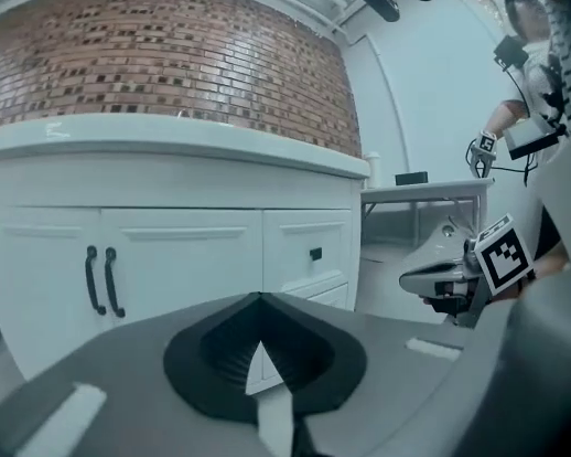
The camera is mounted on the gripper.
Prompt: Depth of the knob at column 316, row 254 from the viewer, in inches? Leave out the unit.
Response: 15.7

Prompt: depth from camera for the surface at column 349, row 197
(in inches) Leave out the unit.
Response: 18.8

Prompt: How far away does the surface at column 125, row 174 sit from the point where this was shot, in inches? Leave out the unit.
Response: 7.2

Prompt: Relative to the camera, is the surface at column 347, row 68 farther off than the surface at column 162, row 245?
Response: Yes.

